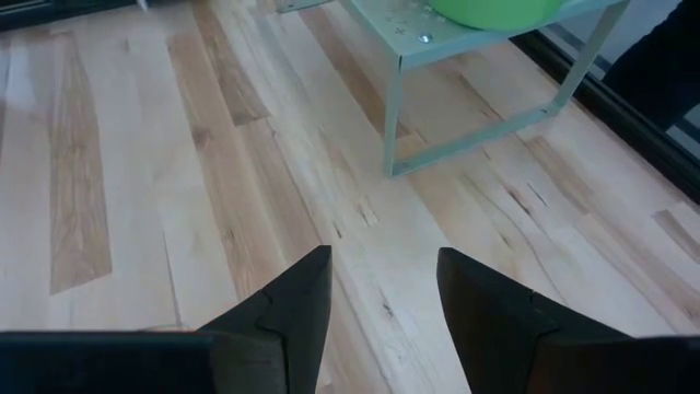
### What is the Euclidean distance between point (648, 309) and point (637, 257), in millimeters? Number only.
44

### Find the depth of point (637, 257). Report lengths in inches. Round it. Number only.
12

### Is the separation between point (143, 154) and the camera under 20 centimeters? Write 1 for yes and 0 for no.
0

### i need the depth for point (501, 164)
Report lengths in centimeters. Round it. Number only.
34

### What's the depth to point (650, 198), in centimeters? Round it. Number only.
32

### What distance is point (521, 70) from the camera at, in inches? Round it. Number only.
17

